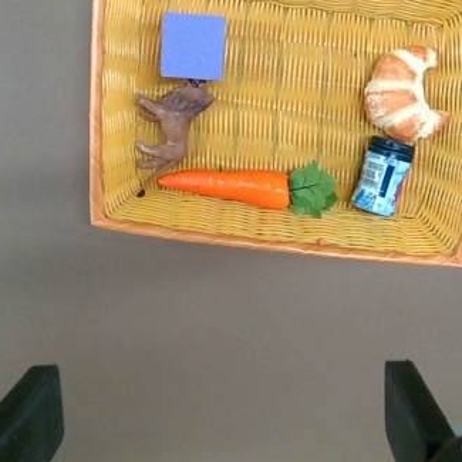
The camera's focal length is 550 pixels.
1. Say the depth of the purple cube seen at x=194, y=39. In mm, please. Number only.
519
2. Quick one: lateral offset from the jaws to the purple cube seen at x=194, y=39 in mm?
left by 50
3. To have my jaws aim straight at the purple cube seen at x=194, y=39, which way in my camera view: up or down?
up
